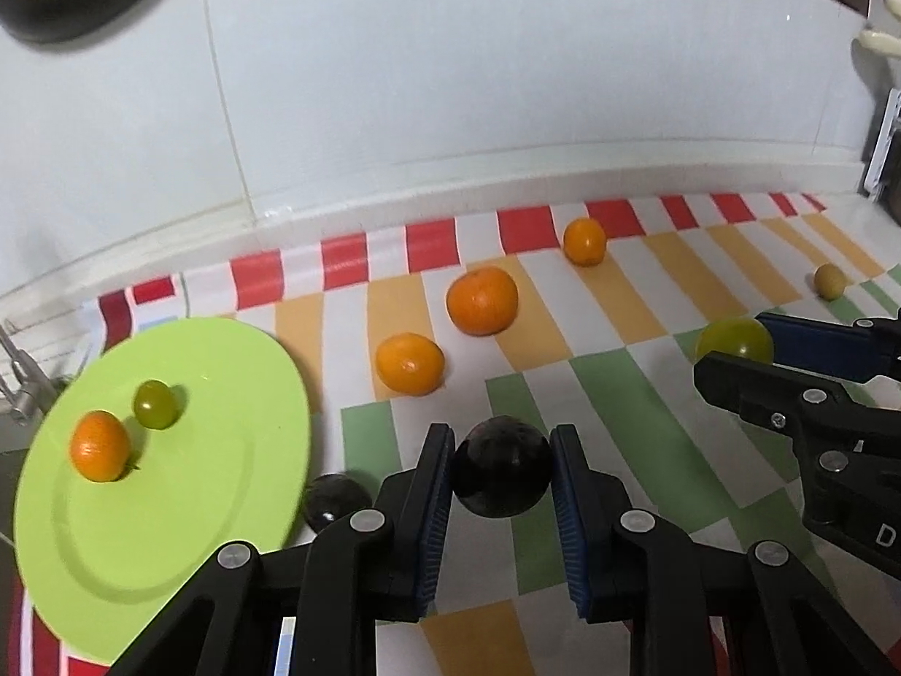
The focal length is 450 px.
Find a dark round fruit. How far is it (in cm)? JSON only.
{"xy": [500, 471], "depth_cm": 10.7}
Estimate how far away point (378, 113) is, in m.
0.281
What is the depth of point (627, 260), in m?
0.321
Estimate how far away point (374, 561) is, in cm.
7.3
